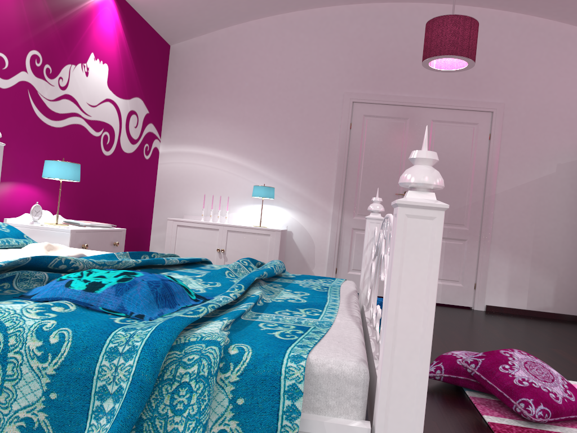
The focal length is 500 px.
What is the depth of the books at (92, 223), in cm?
349.5
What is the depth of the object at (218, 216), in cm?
513.5
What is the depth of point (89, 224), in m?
3.506
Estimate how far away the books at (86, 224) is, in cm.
352.1
